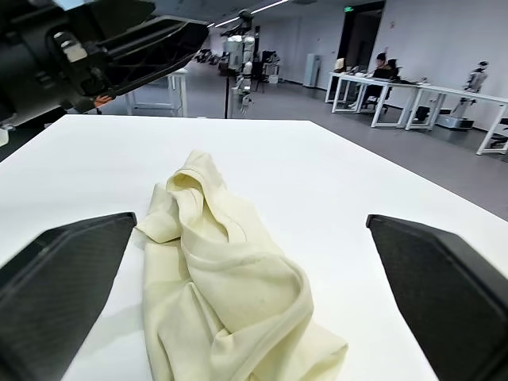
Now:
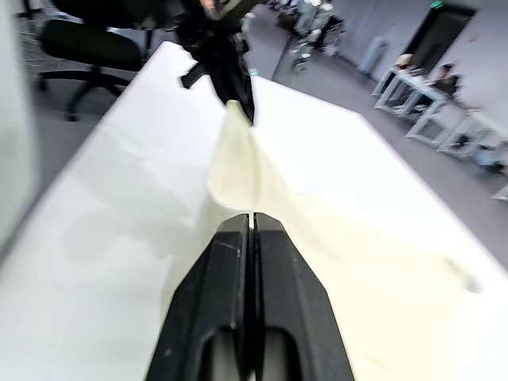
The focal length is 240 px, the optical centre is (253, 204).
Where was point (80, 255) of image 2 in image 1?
out of view
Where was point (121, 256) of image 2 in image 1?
out of view
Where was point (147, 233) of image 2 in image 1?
out of view
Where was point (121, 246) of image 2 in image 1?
out of view
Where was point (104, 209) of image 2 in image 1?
out of view
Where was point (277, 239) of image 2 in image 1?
on the gripper
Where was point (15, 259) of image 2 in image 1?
out of view
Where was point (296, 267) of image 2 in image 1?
on the gripper
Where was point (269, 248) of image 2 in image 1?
on the gripper
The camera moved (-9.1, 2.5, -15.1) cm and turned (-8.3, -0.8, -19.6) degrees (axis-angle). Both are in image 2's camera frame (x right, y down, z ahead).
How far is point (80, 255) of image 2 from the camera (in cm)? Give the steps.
In image 1: out of view, so can't triangulate
Depth ≈ 20.7 cm
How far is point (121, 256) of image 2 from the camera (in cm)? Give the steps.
In image 1: out of view, so can't triangulate
Depth ≈ 22.0 cm
